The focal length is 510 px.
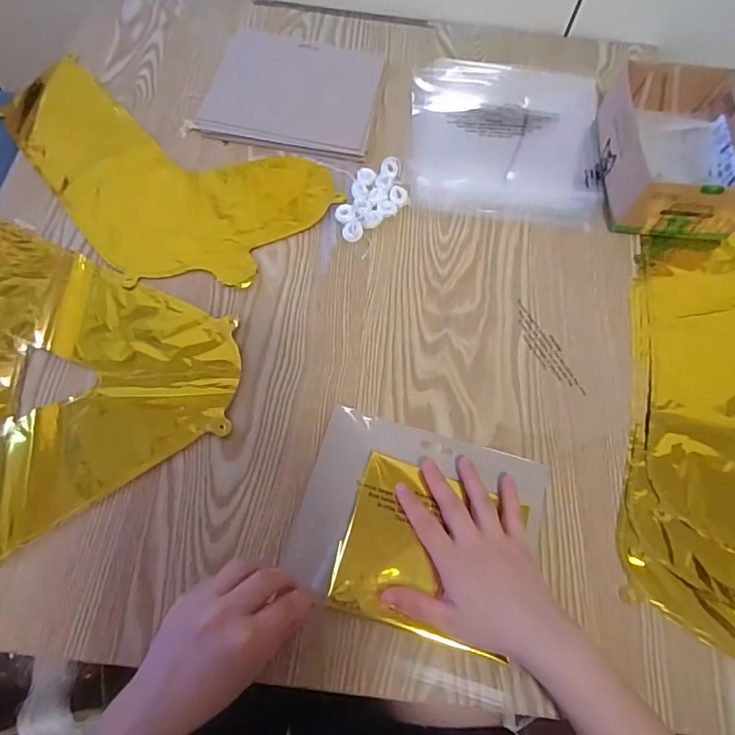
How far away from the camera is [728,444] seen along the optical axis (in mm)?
481

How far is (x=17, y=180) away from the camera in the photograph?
54.5 cm

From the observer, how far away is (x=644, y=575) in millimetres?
414

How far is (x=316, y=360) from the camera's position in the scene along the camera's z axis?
47.9 cm

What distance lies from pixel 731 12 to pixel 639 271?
1.13 m

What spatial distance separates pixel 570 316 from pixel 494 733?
407 millimetres

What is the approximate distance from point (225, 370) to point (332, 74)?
16.99 inches

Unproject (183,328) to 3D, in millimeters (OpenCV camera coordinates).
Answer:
(-177, -36, 477)

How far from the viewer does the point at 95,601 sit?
1.193ft

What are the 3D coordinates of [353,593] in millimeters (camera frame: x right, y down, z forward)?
(-11, 175, 379)

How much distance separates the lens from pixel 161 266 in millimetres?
512

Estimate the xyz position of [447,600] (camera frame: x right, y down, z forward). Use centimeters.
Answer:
(5.8, 17.2, 36.5)

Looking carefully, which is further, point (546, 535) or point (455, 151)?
point (455, 151)

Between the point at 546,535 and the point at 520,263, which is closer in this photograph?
the point at 546,535

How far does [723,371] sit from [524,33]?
0.54m

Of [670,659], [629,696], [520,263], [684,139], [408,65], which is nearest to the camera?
[629,696]

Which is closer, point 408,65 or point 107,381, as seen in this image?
point 107,381

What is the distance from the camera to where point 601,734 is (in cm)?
32.9

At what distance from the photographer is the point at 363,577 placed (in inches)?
15.12

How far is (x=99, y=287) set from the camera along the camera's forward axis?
0.49 m

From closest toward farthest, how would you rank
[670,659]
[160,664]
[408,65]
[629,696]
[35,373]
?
1. [160,664]
2. [629,696]
3. [670,659]
4. [35,373]
5. [408,65]

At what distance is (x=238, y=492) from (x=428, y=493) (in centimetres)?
15.9

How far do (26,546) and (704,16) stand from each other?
1725 mm
